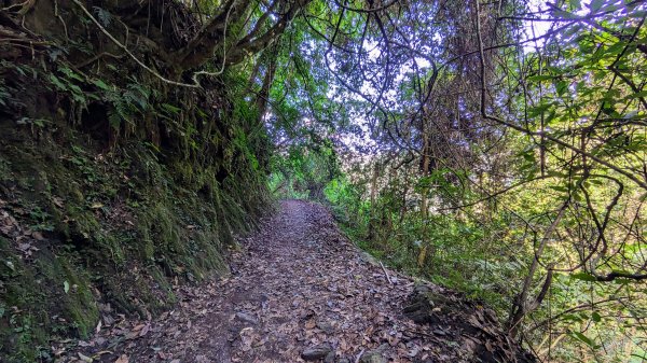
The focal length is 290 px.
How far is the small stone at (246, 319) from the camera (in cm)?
352.1
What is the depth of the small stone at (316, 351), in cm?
284.0
